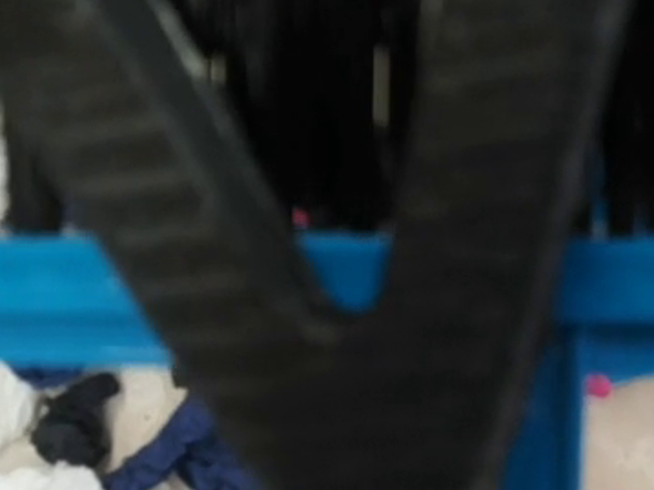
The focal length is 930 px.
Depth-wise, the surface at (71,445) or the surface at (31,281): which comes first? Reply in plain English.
Out of the surface at (71,445) and the surface at (31,281), closest to the camera is the surface at (31,281).
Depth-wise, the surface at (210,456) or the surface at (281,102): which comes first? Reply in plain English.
Out of the surface at (210,456) and the surface at (281,102), closest to the camera is the surface at (281,102).
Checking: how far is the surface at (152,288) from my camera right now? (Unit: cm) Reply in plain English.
From where the picture was taken, the surface at (152,288) is about 6.4 cm away.
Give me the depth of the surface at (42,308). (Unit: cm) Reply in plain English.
From the viewpoint of this photo, the surface at (42,308) is 7.4 cm away.
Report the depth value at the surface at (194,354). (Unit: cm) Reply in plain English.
From where the picture was taken, the surface at (194,354) is about 6.4 cm away.
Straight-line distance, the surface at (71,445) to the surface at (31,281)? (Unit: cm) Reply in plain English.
The actual distance between the surface at (71,445) and the surface at (31,281) is close to 19.6 cm.
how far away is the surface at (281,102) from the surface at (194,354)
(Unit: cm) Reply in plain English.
The distance from the surface at (194,354) to the surface at (281,102) is 2.1 cm.
